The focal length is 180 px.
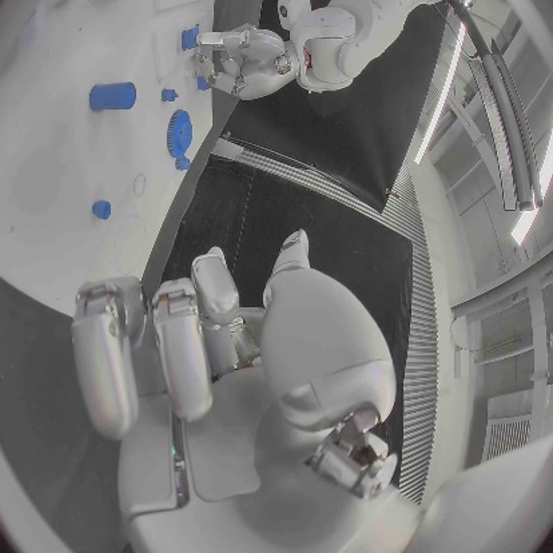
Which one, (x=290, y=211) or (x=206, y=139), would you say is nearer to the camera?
(x=206, y=139)

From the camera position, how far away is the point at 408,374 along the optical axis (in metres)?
0.89

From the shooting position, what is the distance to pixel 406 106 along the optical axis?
29.21 inches

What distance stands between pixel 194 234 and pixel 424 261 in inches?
63.74

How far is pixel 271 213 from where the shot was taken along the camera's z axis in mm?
913

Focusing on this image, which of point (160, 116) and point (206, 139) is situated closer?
point (160, 116)

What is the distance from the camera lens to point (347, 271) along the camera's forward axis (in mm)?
938

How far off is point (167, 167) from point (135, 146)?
0.305 feet

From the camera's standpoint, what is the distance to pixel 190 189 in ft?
1.17

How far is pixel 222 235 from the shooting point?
831 millimetres

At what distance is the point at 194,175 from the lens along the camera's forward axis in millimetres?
357

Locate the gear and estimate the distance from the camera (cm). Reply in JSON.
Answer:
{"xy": [179, 134], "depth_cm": 21.1}

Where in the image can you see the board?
(39, 139)

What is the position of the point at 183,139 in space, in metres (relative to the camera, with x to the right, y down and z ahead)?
(-0.143, -0.167, 0.224)

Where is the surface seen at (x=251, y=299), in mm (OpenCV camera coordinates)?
(-111, 85, 811)

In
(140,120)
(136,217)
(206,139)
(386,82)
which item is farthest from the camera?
(386,82)

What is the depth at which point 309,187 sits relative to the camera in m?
1.02

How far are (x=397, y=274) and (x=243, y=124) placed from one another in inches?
46.76

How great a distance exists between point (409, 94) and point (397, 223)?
75.7 centimetres
